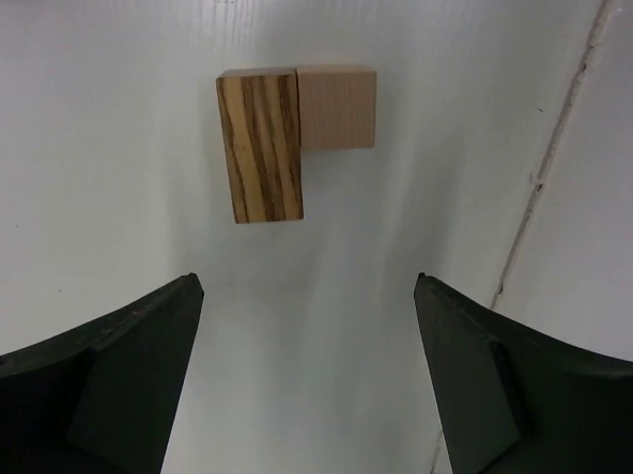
Prompt: Roughly how far is the spot at pixel column 233, row 11 from the spot at pixel column 91, row 345 in the actual scene (m)? Format: JSON
Response: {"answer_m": 0.139}

Prompt: Given the spot at pixel column 583, row 252 and the spot at pixel column 233, row 11, return the one closer to the camera. Format: JSON
Response: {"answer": "spot at pixel column 233, row 11"}

Prompt: Measure the spot at pixel column 205, row 319 to the spot at pixel column 583, row 252, straight line. Give it in m. Format: JSON
Response: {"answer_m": 0.214}

Prompt: From the camera's point of view, is the spot at pixel column 91, row 345 more than 0.063 m away? Format: JSON
Response: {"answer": true}

Prompt: Checking: how far is the spot at pixel column 265, row 315 from my camera right now (m)? Format: JSON
Response: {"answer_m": 0.235}

